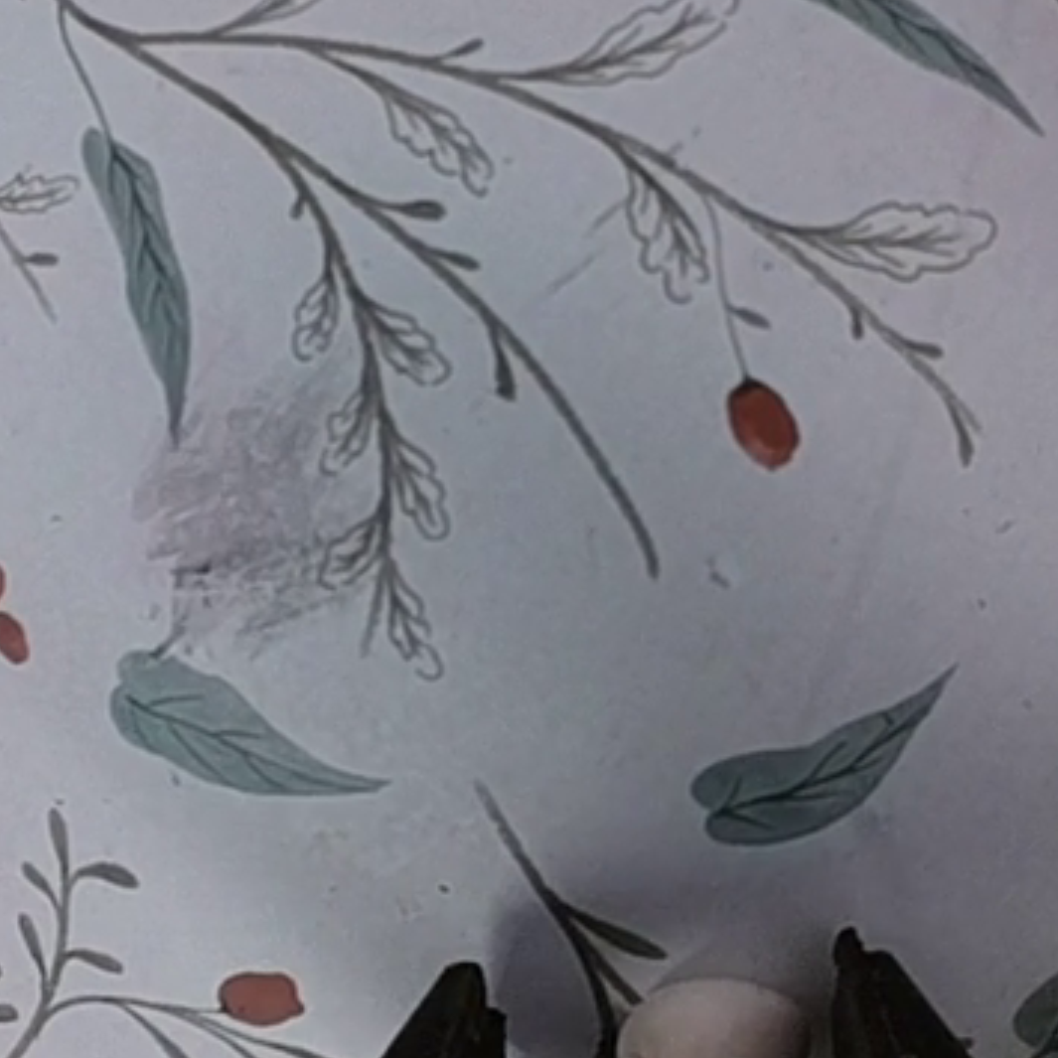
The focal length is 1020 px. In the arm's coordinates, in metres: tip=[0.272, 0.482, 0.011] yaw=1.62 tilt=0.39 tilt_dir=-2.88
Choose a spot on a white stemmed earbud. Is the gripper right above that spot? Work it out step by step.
White stemmed earbud: at (713, 1053)
Spot straight below the gripper: (666, 1002)
Gap right in the image ≈ 0.005 m
Gap up in the image ≈ -0.002 m
Image right, in the arm's axes = (cos(yaw), sin(yaw)) = (cos(1.62), sin(1.62)) = (-0.049, 0.999)
Image up, in the arm's axes = (-sin(yaw), cos(yaw)) = (-0.999, -0.049)
Move = gap right * image right + gap up * image up = 0.005 * (-0.049, 0.999) + (-0.002) * (-0.999, -0.049) = (0.002, 0.005) m
Goal = tip + move = (0.272, 0.482) + (0.002, 0.005) = (0.274, 0.487) m
Distance to move = sqrt(0.002^2 + 0.005^2) = 0.005 m
Lined up (within 0.02 m)? 0.005 < 0.02, so yes
